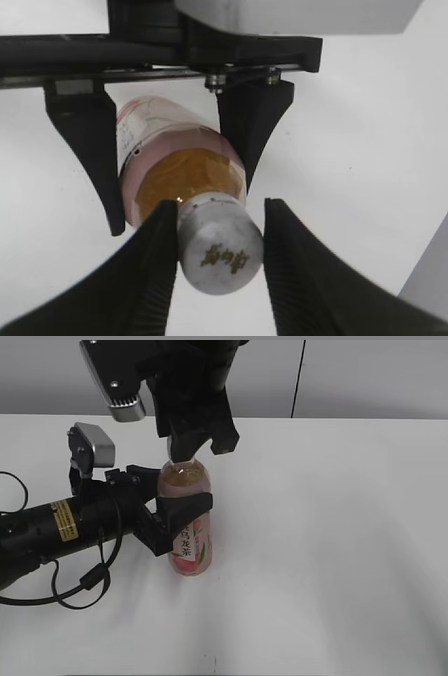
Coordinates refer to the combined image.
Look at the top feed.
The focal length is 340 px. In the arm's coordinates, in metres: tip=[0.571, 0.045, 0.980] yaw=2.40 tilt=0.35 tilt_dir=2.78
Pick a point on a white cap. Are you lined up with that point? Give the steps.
White cap: at (220, 255)
Going straight down, the gripper lands at: (222, 226)
Error right in the image ≈ -0.004 m
Error up in the image ≈ -0.005 m
Image right, in the arm's axes = (cos(yaw), sin(yaw)) = (cos(2.40), sin(2.40)) = (-0.737, 0.675)
Image up, in the arm's axes = (-sin(yaw), cos(yaw)) = (-0.675, -0.737)
Move = error right × image right + error up × image up = -0.004 × (-0.737, 0.675) + (-0.005) × (-0.675, -0.737) = (0.006, 0.001) m
Target = tip + move = (0.571, 0.045) + (0.006, 0.001) = (0.577, 0.046) m
Distance to move = √(0.006² + 0.001²) = 0.006 m
Lined up (within 0.02 m)? 0.006 < 0.02, so yes
